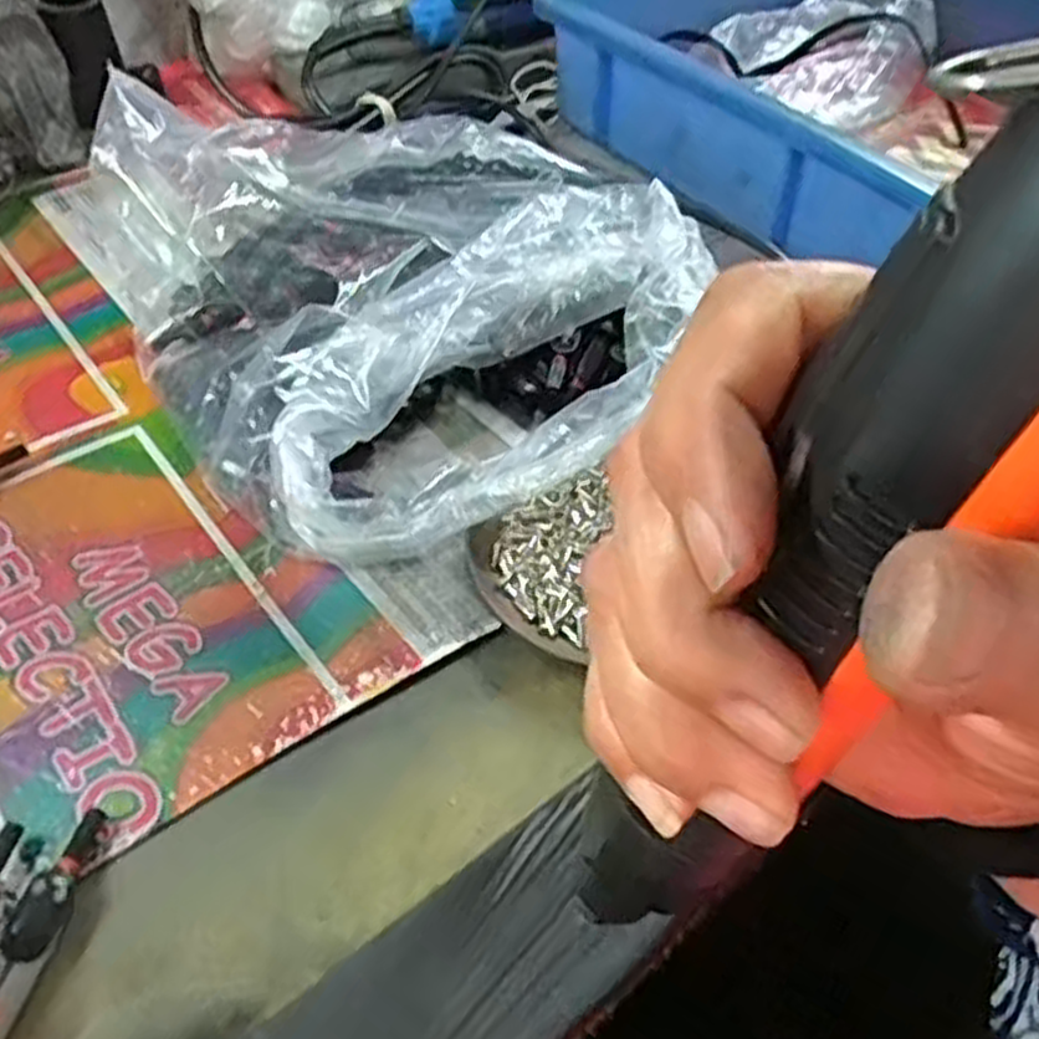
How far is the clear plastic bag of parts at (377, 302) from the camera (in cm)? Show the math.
Edges: (90, 265), (717, 265)
Real span ≈ 28.7 cm
Span in pixels = 717 − 90 = 627 px
Focal length ≈ 960 px
Depth = focal length × real span ÷ span in pixels = 960 × 28.7 ÷ 627 = 43.9 cm
